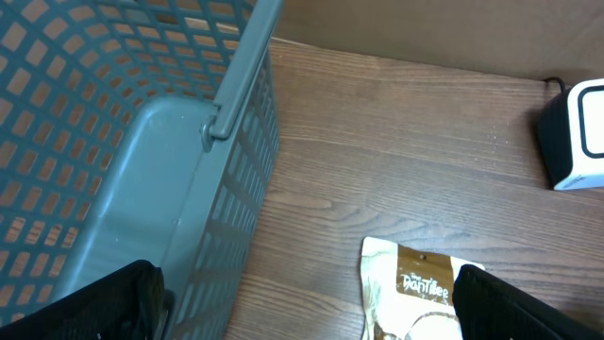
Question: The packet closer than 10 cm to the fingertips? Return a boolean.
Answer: False

